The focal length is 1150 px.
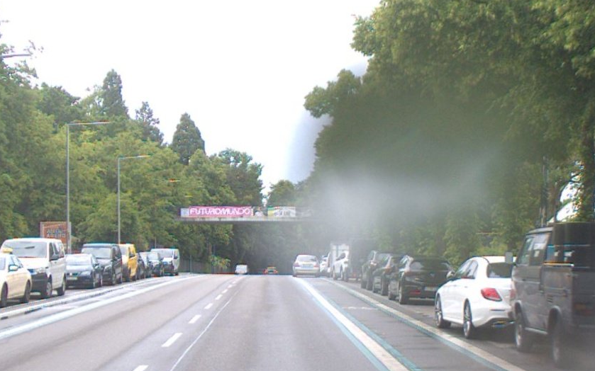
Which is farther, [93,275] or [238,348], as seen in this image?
[93,275]

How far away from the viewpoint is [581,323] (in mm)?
14931

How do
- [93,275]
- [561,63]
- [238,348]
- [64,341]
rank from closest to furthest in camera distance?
[238,348]
[64,341]
[561,63]
[93,275]

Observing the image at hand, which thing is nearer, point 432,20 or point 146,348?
point 146,348

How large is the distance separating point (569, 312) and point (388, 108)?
36.4 m

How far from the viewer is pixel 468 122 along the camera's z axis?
3566 cm

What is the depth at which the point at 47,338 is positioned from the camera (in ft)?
63.8

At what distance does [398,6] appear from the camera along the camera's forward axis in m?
25.7

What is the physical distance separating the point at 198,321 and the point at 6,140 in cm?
3452

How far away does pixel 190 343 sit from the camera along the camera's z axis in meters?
17.7

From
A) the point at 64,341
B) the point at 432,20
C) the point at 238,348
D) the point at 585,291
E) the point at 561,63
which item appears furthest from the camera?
the point at 561,63

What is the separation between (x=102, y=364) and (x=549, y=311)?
6472 mm

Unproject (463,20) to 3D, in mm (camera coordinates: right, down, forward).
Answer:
(3702, -3496, 25766)

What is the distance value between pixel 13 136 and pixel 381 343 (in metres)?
43.6

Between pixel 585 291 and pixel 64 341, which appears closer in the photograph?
pixel 585 291

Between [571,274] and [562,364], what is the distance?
1207 millimetres

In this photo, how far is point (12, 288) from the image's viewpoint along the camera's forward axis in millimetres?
33024

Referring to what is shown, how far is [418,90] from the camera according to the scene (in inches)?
1673

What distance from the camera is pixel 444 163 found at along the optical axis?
42714mm

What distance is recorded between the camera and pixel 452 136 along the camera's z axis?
4258 centimetres

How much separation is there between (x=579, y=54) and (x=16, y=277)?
17.8m

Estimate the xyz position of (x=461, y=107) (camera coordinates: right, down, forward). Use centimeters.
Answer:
(501, -228, 3523)

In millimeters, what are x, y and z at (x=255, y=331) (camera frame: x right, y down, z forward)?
(-746, 2494, 20388)
